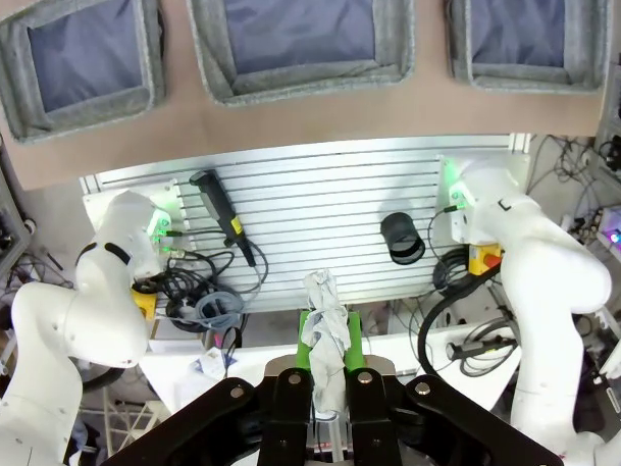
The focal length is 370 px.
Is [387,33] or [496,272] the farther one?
[496,272]

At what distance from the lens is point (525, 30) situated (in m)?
0.479

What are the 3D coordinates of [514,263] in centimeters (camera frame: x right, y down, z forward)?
(32.0, 4.7, 52.1)

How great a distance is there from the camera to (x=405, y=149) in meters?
0.765

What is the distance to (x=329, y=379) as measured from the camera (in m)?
0.119

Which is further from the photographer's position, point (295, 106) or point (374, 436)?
point (295, 106)

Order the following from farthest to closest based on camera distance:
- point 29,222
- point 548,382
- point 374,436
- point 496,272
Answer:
point 29,222, point 496,272, point 548,382, point 374,436

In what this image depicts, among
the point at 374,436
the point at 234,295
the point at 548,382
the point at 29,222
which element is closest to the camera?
the point at 374,436

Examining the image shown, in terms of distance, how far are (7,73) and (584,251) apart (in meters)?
1.010

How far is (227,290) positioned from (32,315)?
543 millimetres

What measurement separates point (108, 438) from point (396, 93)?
2818 millimetres

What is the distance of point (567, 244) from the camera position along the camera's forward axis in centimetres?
52.0

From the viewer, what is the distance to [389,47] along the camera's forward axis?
0.496 metres

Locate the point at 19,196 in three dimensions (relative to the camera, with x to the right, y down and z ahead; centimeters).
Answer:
(-151.5, -20.0, 150.3)

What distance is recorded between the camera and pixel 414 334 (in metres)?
0.954

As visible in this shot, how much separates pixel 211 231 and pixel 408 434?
777 millimetres

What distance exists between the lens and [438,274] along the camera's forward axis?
951mm

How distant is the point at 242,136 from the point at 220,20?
0.190 meters

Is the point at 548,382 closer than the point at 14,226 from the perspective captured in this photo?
Yes

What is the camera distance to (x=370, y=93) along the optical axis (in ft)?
1.813

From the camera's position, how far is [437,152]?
771 millimetres

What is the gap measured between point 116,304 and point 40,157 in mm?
329

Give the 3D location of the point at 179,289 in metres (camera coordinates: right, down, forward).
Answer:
(-0.337, 0.144, 0.911)
